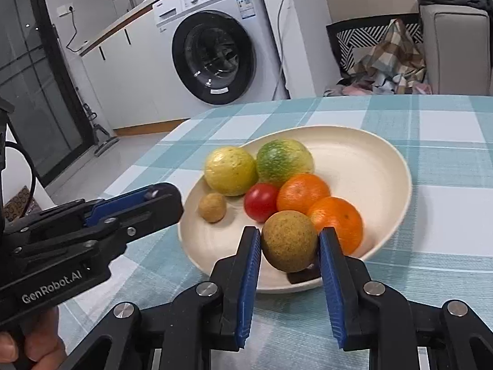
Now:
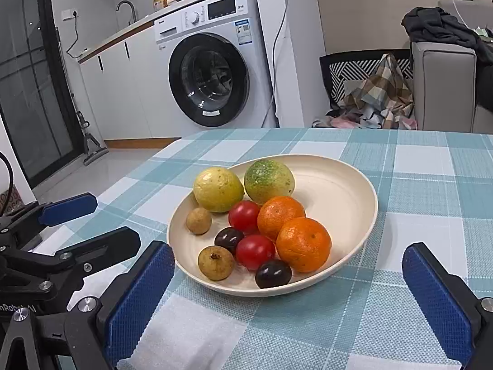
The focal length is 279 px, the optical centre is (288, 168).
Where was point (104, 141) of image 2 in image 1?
[113, 130]
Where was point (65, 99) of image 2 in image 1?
[70, 93]
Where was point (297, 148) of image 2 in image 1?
[314, 119]
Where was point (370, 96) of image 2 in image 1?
[380, 63]
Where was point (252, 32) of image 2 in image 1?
[254, 5]
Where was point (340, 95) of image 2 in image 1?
[350, 63]
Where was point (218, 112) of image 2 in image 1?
[226, 89]
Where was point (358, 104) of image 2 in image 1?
[369, 71]
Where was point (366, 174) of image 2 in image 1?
[393, 143]
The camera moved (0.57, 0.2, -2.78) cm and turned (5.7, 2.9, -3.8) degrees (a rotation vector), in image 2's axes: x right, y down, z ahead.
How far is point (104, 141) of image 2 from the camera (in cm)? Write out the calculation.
In image 1: (113, 130)
Lens distortion: too large to triangulate
Estimated depth ~ 215.9 cm
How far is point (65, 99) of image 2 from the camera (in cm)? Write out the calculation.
In image 1: (70, 93)
Lens distortion: too large to triangulate
Estimated depth ~ 177.3 cm
